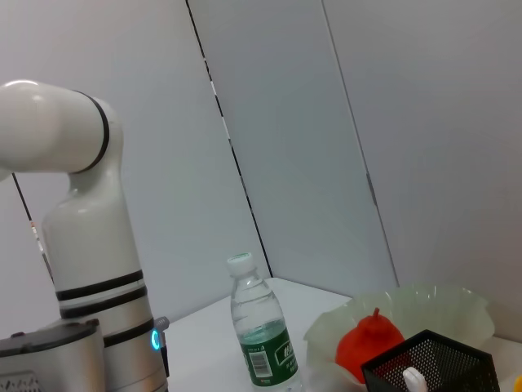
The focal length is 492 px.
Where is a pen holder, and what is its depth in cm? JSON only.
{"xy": [428, 368], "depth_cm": 42.5}
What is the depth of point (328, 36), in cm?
67.4
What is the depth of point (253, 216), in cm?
106.0
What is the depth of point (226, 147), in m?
1.033
